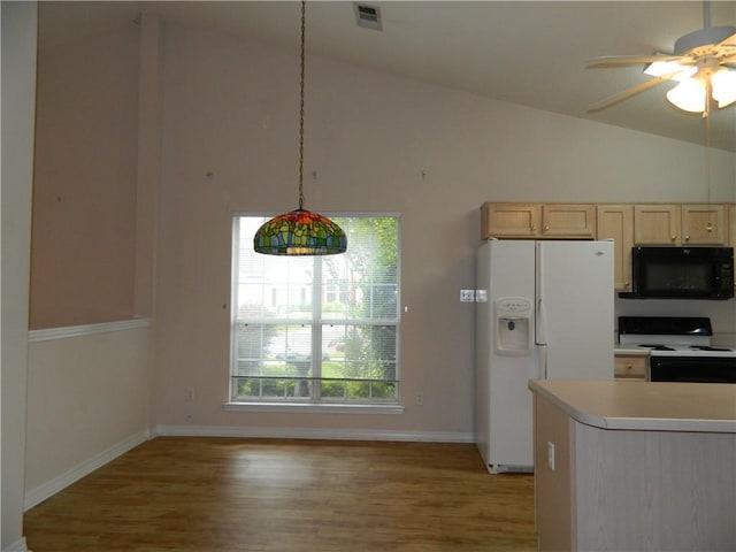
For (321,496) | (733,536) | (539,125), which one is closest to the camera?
(733,536)

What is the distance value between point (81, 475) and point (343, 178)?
3212 mm

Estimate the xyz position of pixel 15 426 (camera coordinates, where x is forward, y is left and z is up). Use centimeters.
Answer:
(247, 178, -76)

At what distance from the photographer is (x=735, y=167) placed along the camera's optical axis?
4.29 metres

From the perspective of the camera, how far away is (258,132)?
4.73 metres

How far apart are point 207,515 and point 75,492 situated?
1.06 meters

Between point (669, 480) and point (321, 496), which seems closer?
point (669, 480)

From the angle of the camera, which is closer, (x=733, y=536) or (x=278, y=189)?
(x=733, y=536)

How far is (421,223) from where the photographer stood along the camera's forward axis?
181 inches

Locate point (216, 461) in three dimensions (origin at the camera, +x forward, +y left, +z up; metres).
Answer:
(3.91, 1.21, -1.49)

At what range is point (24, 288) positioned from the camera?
99.2 inches

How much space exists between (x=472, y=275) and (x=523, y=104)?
5.36ft

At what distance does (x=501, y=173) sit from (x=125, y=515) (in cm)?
396

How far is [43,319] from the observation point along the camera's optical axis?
15.6 ft

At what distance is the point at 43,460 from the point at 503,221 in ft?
12.5

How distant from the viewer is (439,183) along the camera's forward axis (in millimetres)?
4586

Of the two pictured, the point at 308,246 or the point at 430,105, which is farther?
the point at 430,105

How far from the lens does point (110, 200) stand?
4730 mm

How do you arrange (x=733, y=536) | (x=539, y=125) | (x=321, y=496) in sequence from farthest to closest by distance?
(x=539, y=125)
(x=321, y=496)
(x=733, y=536)

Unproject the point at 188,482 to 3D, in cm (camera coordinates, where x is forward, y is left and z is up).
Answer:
(349, 129, -148)

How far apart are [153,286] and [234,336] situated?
88cm

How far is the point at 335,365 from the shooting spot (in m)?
4.70

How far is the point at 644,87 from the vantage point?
7.13ft
